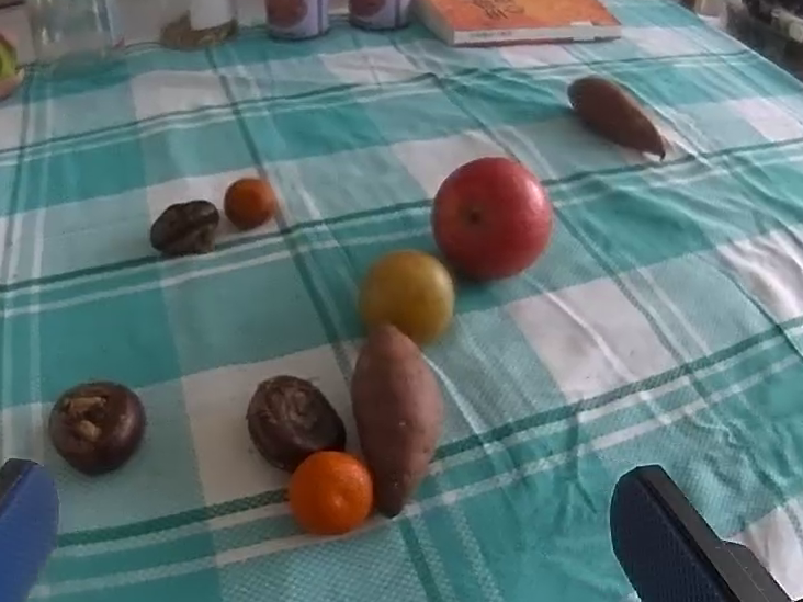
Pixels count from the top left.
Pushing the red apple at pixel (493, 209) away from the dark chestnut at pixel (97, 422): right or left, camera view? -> right
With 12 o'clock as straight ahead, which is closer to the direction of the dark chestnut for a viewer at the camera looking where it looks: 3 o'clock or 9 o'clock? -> 9 o'clock
